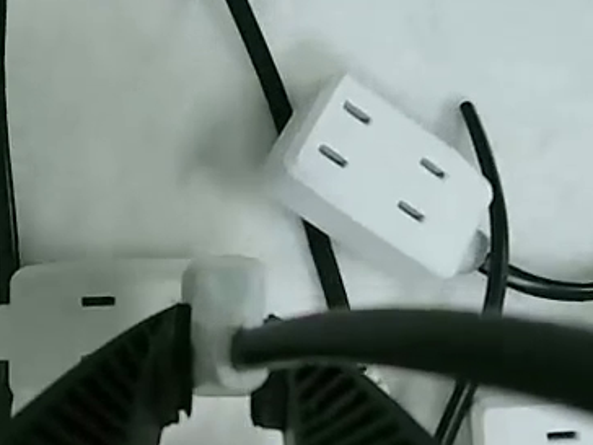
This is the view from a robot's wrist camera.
1. Does nudging the four-slot outlet at (382,173) on its right side, as the camera sees it, move it closer or farther, relative to the white plug?
Closer
2. When shrinking the frame from the left edge only, which survives the crop longest, the white plug or the four-slot outlet at (382,173)?
The four-slot outlet
3. Which side of centre, left or right, is the only one the white outlet at (72,302) is present in?
Left
